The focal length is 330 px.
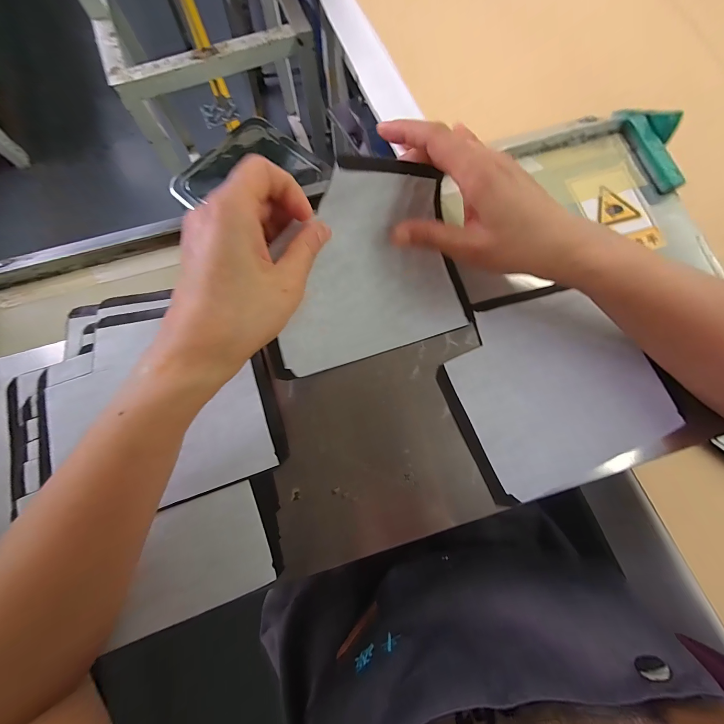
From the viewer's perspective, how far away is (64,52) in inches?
60.79

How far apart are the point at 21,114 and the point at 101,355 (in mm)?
2067

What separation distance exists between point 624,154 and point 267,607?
2.250 feet

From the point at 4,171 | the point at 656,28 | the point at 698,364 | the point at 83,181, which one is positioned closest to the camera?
the point at 698,364

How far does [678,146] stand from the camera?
0.584 m

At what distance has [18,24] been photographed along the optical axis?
143.9 cm

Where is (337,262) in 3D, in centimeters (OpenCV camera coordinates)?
(-1.8, -7.5, 24.4)

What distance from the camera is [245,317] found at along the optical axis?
162 millimetres

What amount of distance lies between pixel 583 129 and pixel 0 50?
2.393 m

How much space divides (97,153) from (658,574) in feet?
7.976

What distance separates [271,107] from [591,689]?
6.601ft

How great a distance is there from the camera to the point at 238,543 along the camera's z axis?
22.6 centimetres

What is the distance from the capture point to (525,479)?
0.242 m

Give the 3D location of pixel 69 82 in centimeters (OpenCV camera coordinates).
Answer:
(-139.8, -133.6, 155.5)

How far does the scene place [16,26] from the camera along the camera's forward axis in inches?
56.40

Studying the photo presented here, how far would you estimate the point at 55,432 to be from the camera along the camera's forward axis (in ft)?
0.793

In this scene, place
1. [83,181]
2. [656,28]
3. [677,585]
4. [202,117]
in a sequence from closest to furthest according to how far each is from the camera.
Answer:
[677,585] < [656,28] < [202,117] < [83,181]

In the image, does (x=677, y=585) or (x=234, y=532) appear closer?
(x=234, y=532)

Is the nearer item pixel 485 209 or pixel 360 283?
pixel 485 209

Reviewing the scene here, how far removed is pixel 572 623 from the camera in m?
0.204

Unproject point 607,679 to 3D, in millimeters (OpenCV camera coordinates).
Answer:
(126, 163, 167)

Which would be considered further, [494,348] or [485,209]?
[494,348]

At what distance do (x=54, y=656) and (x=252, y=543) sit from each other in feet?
0.339
